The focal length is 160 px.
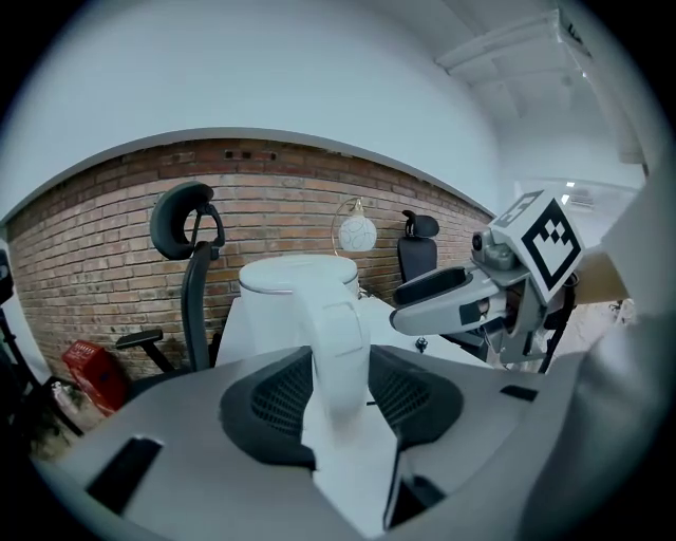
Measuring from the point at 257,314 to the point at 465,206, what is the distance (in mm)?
2001

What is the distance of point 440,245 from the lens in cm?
127.0

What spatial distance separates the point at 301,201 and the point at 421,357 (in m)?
0.755

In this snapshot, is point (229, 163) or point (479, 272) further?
point (229, 163)

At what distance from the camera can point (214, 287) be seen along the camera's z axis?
607 mm

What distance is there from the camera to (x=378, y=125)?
617mm

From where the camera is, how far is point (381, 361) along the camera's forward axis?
8.1 cm

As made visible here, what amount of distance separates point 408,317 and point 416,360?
2.57 inches

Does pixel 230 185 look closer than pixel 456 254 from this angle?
Yes

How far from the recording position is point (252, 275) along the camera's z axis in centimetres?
14.0

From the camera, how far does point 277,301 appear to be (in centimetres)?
12.5

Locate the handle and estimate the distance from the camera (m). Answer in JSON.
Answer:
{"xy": [336, 353], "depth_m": 0.085}

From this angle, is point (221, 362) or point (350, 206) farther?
point (350, 206)

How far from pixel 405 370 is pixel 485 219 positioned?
2719mm

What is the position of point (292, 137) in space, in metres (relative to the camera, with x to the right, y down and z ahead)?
(-0.191, -0.537, 0.521)

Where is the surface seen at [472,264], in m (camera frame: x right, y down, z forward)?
(0.151, -0.007, 0.150)

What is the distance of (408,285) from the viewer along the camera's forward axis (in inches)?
7.89

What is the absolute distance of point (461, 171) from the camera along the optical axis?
100.8 centimetres
